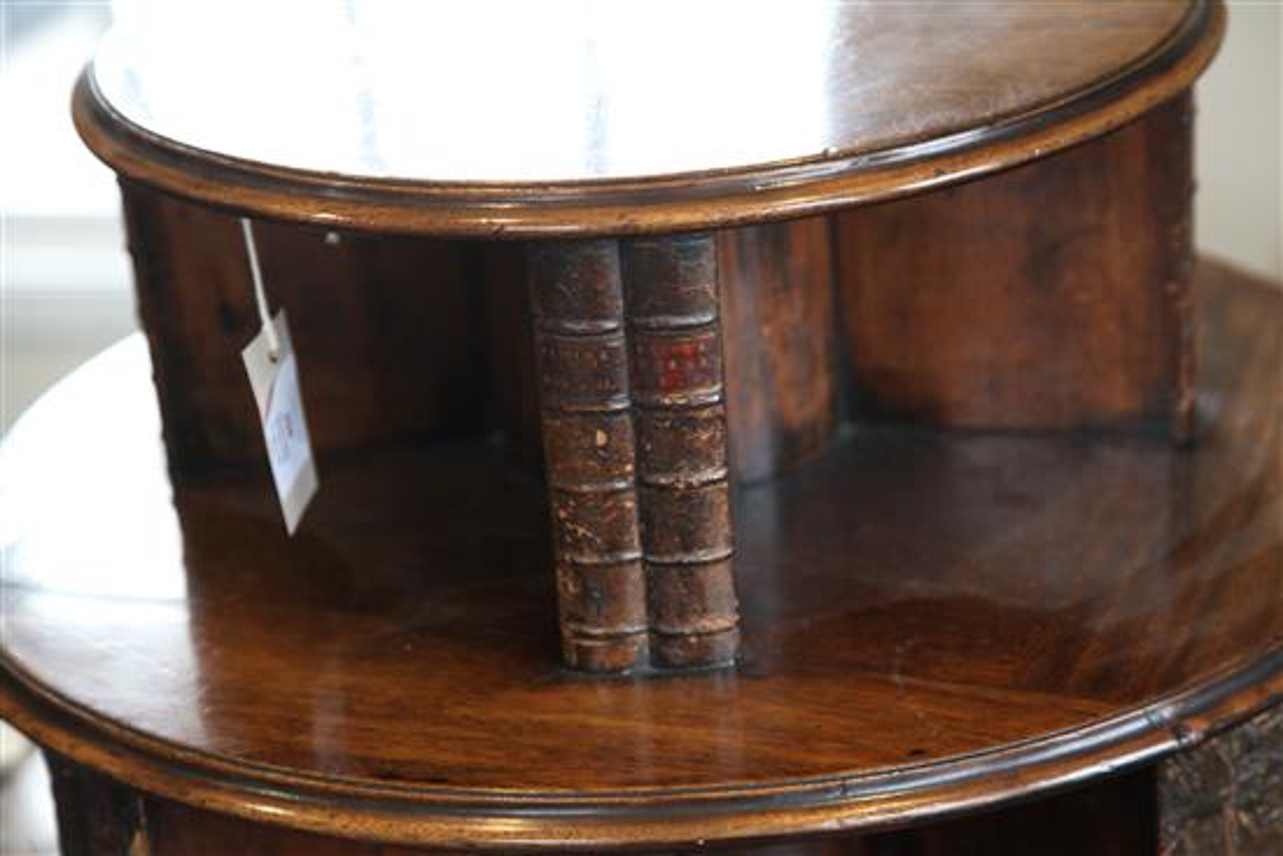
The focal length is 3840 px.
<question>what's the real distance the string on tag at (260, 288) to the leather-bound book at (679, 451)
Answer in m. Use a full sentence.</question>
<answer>The segment joining the string on tag at (260, 288) and the leather-bound book at (679, 451) has a length of 0.30 m.</answer>
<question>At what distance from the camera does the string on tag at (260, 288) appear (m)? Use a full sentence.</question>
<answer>Relative to the camera, the string on tag at (260, 288) sits at a depth of 1.89 m.</answer>
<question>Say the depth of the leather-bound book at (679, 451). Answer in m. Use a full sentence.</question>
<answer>The leather-bound book at (679, 451) has a depth from the camera of 1.69 m.</answer>
